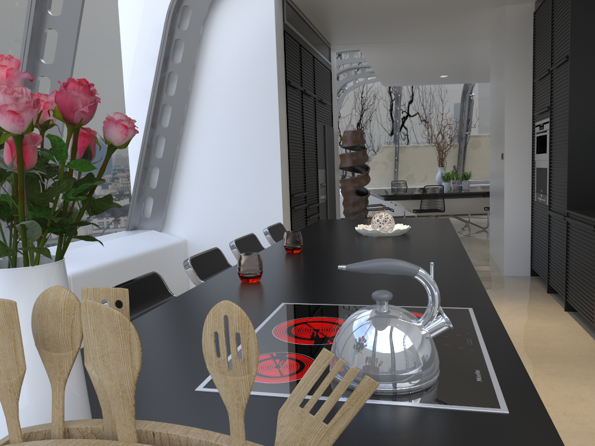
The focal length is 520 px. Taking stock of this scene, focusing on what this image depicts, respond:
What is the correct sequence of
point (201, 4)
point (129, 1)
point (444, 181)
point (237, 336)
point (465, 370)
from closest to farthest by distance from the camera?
point (465, 370)
point (237, 336)
point (129, 1)
point (201, 4)
point (444, 181)

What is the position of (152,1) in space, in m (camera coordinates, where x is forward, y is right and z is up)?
(4.33, -1.22, 1.86)

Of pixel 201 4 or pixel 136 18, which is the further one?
pixel 201 4

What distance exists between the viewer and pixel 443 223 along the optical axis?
11.7 feet

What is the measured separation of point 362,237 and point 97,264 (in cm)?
195

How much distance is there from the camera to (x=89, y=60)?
3800 mm

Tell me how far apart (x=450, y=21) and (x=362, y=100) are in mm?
6050

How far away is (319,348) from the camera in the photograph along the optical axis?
3.90 feet

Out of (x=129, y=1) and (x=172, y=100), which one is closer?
(x=129, y=1)

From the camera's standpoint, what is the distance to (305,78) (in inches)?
219

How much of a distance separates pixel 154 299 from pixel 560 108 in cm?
390

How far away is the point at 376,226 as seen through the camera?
3.09m

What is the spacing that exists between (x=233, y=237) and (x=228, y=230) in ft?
0.28

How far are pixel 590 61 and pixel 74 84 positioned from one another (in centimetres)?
439

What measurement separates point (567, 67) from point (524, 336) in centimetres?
221

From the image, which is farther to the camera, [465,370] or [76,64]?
[76,64]

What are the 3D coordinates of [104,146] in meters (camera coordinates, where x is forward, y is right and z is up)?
(4.27, -1.59, 0.63)

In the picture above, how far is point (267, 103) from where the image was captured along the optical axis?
15.2 feet

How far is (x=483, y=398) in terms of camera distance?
35.7 inches

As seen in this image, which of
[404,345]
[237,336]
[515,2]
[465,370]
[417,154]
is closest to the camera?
[404,345]

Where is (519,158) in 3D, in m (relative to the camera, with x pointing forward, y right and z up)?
(5.57, 2.40, 0.70)

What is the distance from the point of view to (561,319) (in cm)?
411

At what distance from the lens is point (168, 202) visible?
197 inches
